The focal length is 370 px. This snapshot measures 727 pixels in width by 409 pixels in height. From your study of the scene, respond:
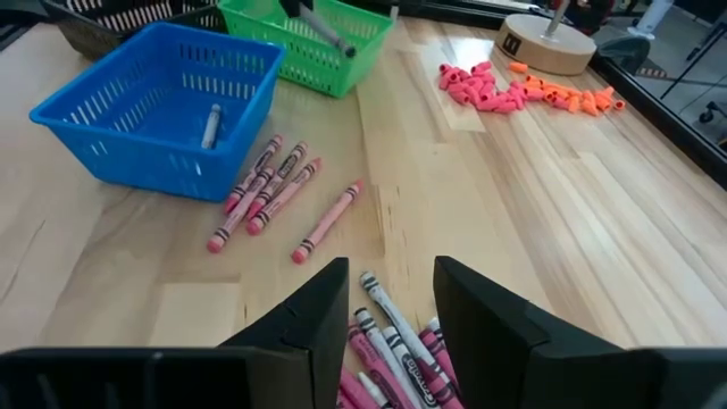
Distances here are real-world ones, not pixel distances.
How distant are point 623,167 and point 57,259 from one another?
48.7cm

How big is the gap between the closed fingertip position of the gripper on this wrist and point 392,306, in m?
0.116

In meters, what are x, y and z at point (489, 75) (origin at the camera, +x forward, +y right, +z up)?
(0.459, 0.159, 0.164)

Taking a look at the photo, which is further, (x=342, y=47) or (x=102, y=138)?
(x=342, y=47)

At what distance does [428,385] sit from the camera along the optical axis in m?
0.188

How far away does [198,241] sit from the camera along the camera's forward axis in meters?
0.234

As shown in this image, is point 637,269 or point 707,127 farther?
point 707,127

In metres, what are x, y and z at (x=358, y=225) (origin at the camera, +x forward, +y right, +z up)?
(0.266, -0.003, -0.013)

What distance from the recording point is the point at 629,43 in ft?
1.820

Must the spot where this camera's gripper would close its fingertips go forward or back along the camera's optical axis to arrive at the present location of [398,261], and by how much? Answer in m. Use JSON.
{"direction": "forward", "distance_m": 0.141}

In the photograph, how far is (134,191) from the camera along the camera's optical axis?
0.827 ft

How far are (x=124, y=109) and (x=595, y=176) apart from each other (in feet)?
1.387

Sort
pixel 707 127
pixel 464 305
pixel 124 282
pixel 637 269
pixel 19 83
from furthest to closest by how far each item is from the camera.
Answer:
pixel 707 127 → pixel 19 83 → pixel 637 269 → pixel 124 282 → pixel 464 305

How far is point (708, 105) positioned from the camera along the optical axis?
250.9 centimetres

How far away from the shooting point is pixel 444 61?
1.606 ft

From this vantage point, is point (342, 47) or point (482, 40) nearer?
point (342, 47)

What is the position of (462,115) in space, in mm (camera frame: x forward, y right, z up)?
(401, 110, 99)

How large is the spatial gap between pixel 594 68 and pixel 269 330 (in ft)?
2.156

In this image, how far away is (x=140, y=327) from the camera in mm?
191

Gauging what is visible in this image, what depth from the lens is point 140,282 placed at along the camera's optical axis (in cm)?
20.8

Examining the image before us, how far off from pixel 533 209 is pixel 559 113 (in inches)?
7.88

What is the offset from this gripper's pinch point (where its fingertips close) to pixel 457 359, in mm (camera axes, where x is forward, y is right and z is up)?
(-21, 12, -18)

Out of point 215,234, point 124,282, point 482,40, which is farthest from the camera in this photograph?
point 482,40

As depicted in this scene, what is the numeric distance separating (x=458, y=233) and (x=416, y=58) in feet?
0.973

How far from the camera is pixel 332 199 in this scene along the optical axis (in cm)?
28.0

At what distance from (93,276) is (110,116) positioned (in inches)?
4.78

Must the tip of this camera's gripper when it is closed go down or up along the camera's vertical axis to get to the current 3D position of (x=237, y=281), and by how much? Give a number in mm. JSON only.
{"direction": "down", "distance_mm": 26}
